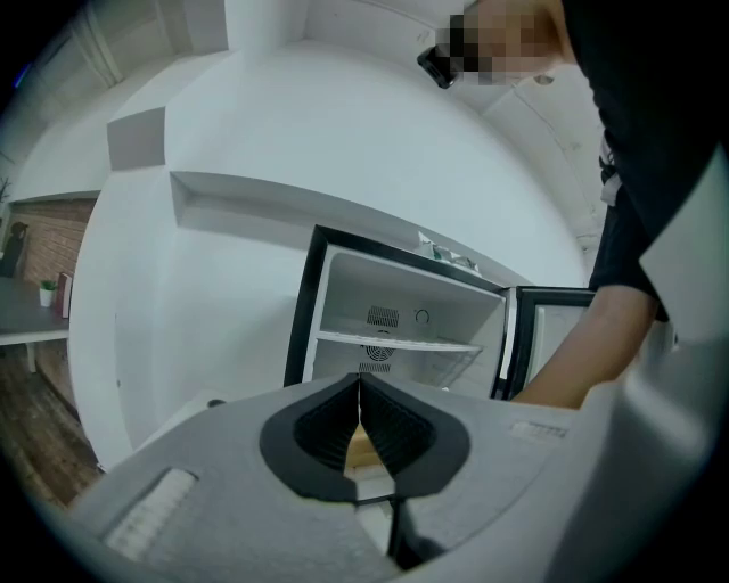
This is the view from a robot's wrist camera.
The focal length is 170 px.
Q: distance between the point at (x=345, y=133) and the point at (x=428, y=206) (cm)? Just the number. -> 43.1
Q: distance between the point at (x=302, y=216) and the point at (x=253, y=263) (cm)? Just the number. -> 25.0
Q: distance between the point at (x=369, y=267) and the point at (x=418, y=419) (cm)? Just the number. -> 21.2
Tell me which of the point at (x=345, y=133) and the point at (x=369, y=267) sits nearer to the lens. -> point at (x=369, y=267)
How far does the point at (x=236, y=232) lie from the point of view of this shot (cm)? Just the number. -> 53.0
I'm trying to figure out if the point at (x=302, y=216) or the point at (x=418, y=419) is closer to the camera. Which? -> point at (x=418, y=419)
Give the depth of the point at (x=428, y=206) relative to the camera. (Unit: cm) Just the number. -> 60.1
